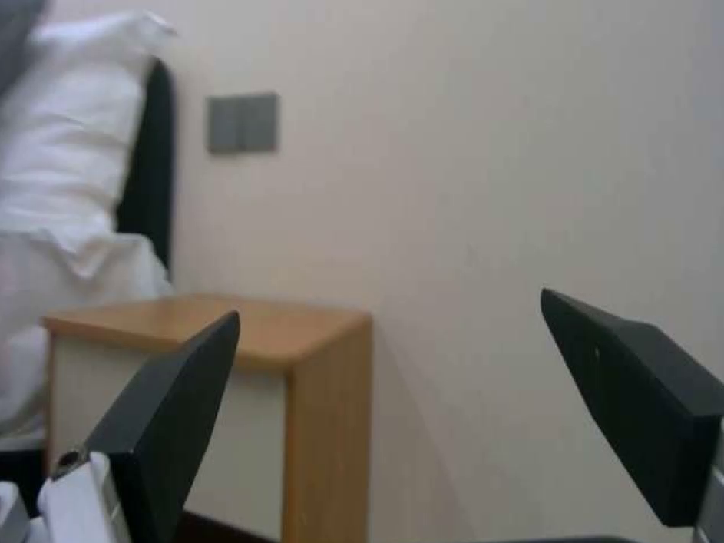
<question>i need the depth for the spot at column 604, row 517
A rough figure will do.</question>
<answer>Around 24 inches</answer>
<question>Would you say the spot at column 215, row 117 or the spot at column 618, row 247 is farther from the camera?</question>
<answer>The spot at column 215, row 117</answer>
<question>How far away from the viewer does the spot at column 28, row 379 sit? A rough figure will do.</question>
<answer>Around 22 inches</answer>
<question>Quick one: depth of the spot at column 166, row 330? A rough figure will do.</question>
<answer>Around 19 inches</answer>
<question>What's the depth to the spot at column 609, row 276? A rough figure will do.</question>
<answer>Around 24 inches</answer>
